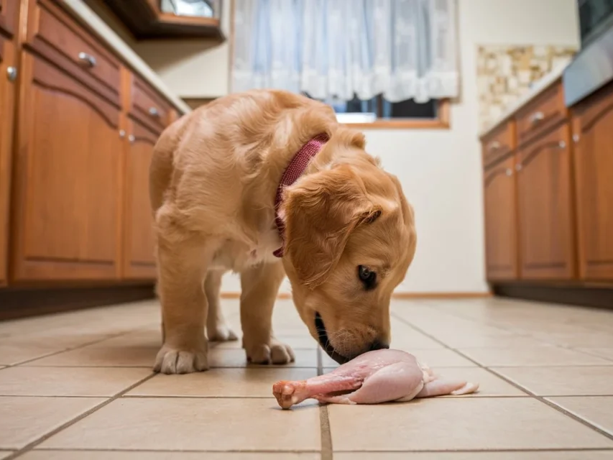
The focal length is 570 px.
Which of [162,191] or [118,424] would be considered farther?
[162,191]

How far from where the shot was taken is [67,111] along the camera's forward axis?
2898 mm

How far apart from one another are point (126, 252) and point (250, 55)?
2411 mm

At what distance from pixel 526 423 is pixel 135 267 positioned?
3.34m

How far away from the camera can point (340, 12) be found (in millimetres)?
5249

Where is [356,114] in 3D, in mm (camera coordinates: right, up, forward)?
(475, 1107, 5442)

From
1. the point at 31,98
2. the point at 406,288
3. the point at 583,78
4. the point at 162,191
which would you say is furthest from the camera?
the point at 406,288

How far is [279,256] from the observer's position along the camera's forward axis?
1428 mm

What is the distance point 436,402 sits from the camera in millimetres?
1068

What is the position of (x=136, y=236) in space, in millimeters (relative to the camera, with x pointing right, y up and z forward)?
(-1170, -47, 3883)

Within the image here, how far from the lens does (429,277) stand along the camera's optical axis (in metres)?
5.22

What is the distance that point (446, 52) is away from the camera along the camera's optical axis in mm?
5206

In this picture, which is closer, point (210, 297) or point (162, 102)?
point (210, 297)

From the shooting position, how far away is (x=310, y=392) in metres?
1.03

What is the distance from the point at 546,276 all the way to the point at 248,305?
9.63 feet

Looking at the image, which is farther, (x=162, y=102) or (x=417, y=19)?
(x=417, y=19)

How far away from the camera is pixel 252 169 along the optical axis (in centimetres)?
143

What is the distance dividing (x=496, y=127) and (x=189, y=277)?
397 centimetres

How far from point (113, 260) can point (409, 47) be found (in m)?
3.30

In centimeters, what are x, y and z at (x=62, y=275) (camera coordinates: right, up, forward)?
(-125, -23, 288)

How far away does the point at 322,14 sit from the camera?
17.2 ft

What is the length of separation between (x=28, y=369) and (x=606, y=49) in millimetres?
3186

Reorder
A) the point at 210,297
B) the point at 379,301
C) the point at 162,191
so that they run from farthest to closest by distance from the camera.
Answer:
the point at 210,297 > the point at 162,191 > the point at 379,301
